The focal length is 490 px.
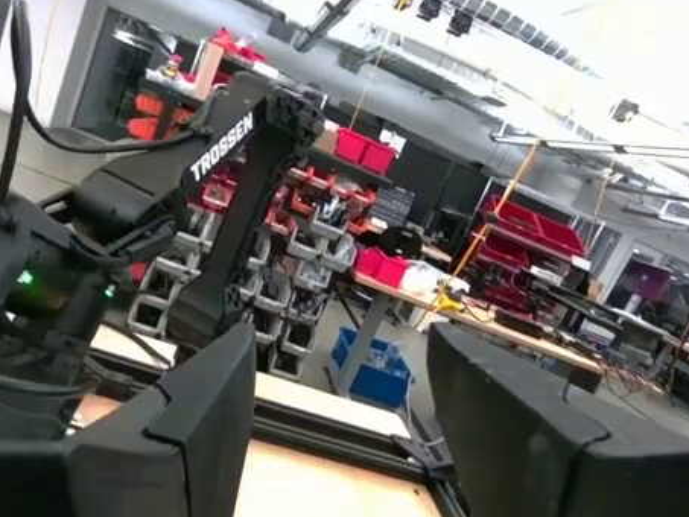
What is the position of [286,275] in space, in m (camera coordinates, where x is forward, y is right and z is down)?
(2.303, -0.278, 0.082)

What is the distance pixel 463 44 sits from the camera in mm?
4858

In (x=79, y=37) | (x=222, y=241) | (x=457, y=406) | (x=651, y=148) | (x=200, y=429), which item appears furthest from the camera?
(x=651, y=148)

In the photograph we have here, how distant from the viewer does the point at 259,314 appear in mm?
2296

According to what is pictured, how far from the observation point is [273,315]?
89.68 inches

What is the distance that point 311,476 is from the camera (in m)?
0.602

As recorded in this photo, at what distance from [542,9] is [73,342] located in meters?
4.756

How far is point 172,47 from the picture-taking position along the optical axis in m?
4.783

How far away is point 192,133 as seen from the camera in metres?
0.417

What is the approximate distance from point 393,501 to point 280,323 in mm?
1691

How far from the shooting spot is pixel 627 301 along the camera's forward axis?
5.075 meters

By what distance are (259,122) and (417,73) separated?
16.561 feet

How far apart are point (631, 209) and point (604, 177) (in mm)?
426

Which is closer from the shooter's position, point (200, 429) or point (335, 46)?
point (200, 429)

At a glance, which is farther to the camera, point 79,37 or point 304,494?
point 79,37

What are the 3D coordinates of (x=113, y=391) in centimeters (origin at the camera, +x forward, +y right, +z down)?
(56.6, -27.9, 16.1)

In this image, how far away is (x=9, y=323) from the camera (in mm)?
302

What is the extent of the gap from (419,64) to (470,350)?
5453mm

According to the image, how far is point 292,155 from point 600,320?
432.4 cm

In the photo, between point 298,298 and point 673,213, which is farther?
point 673,213

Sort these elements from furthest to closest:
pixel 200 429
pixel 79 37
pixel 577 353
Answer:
pixel 79 37
pixel 577 353
pixel 200 429

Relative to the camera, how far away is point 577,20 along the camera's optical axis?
163.84 inches

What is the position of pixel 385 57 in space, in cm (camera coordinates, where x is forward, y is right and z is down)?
(509.3, 40.3, -206.1)
